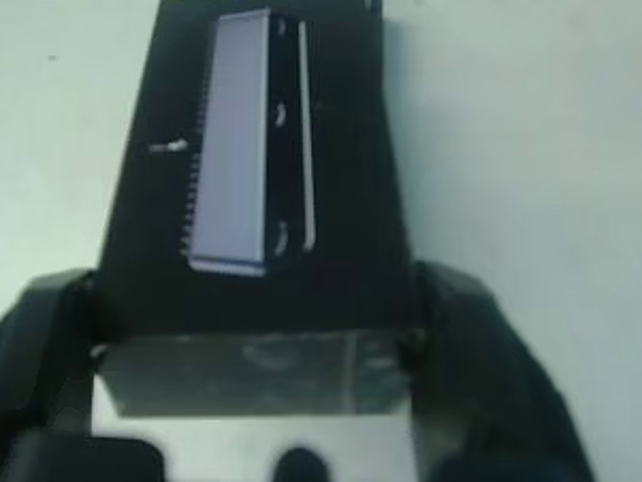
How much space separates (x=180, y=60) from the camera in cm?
14.9

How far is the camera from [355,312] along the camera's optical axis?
101 mm

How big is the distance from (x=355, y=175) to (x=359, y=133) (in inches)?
0.48

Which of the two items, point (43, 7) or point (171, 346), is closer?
point (171, 346)

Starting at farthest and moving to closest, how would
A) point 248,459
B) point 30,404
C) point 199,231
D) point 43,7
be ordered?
point 43,7 → point 248,459 → point 199,231 → point 30,404

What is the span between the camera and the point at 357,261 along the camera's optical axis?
0.108 m

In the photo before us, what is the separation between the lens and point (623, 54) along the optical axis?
217mm

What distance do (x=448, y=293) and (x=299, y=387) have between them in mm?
29

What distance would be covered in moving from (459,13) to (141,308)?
0.545ft

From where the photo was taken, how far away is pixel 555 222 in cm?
20.0

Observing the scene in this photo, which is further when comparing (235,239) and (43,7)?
(43,7)

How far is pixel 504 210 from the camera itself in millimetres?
202

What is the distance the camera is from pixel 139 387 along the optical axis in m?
0.105

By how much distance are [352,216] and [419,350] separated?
28 mm

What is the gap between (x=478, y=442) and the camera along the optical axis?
74mm

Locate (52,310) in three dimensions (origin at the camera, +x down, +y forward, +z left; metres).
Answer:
(0.010, 0.087, 0.039)

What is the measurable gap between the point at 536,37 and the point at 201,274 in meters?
0.160

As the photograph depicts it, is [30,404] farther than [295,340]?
No

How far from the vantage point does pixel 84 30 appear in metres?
0.233

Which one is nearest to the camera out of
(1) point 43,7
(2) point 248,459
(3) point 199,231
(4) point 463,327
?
(4) point 463,327

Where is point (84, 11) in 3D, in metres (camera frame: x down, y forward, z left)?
(-0.083, 0.235, 0.087)

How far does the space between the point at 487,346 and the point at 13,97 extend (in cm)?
20.3

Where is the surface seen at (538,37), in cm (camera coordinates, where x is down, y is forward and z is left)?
(-6.4, 22.0, -6.8)
